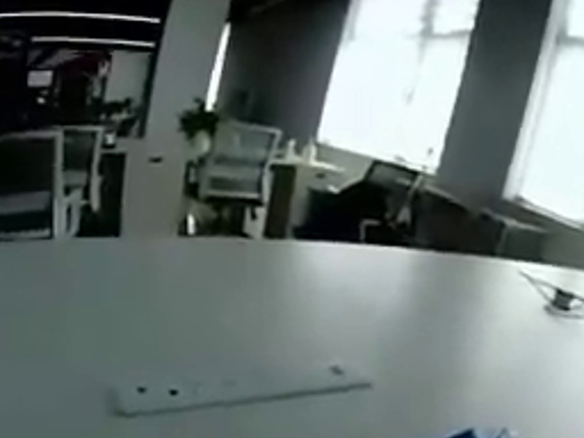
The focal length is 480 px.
Can you tell how far the spot at pixel (245, 258) is from the camera, in centimetres? Digits only.
93
Judging by depth only, is the spot at pixel (569, 347) nearer to the viewer than the spot at pixel (197, 386)? Yes or no?
No.
please estimate depth for the spot at pixel (439, 14)
Measure in centimetres. Digits only.
350
How do the spot at pixel (500, 190) and the spot at pixel (509, 302) compare, which is closer to the camera?
spot at pixel (509, 302)
Distance from camera to the spot at pixel (94, 215): does it exceed 160 cm? Yes or no?
Yes.
Estimate the real-world distance between the spot at pixel (94, 215) and the spot at pixel (197, 386). Measure in centimetres. Digits only.
261
